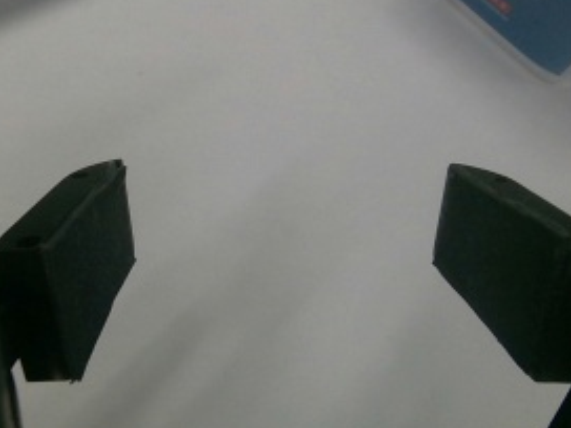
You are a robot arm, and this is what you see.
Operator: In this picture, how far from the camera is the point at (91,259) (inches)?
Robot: About 3.3 in.
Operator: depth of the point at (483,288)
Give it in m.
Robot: It's 0.096 m away.
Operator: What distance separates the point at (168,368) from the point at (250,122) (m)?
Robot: That's roughly 0.105 m.
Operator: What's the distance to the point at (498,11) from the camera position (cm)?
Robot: Around 25.6 cm.
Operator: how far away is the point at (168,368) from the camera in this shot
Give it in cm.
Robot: 14.4 cm from the camera.
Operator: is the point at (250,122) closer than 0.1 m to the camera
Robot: no
